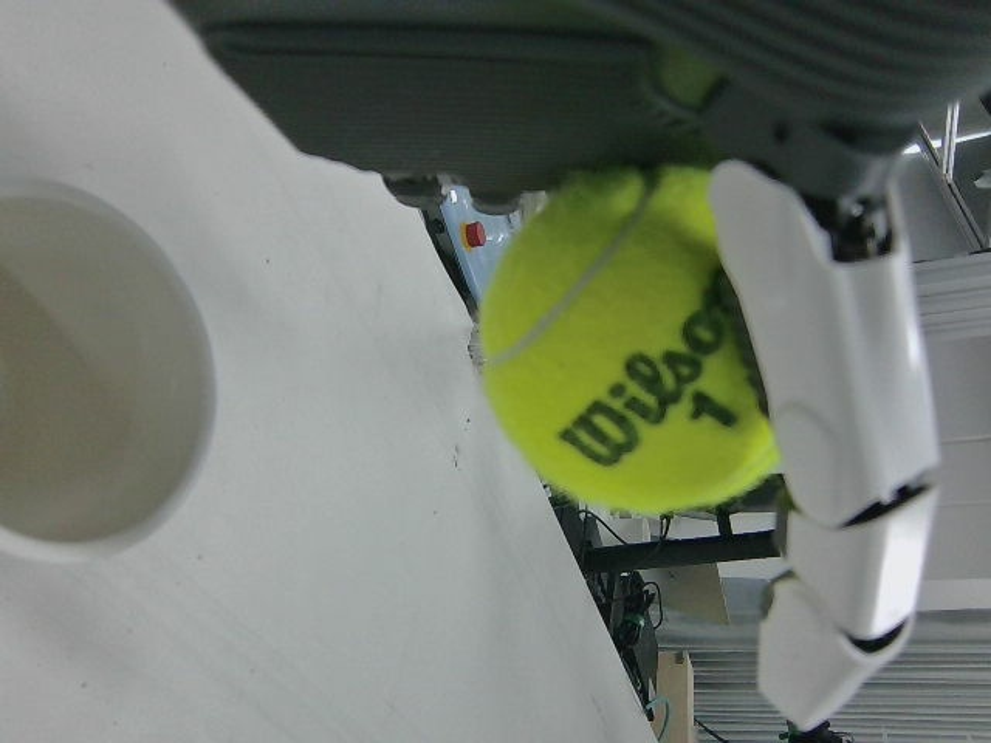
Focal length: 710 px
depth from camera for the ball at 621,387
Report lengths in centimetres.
about 10.1 centimetres
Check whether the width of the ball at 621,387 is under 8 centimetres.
yes
